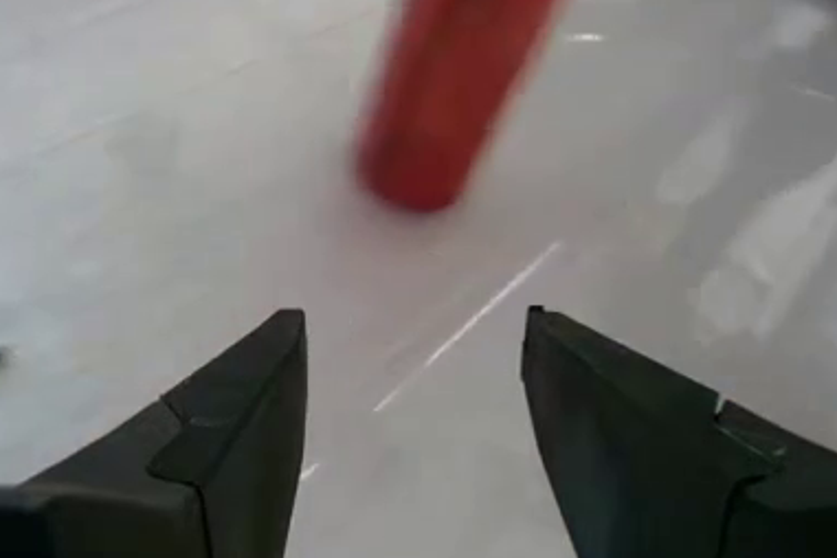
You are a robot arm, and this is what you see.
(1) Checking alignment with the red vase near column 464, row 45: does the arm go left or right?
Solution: That's right.
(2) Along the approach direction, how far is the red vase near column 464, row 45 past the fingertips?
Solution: Roughly 0.152 m ahead of the tips.
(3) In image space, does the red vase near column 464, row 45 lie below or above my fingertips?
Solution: The red vase near column 464, row 45 appears above the fingertips in the shot.
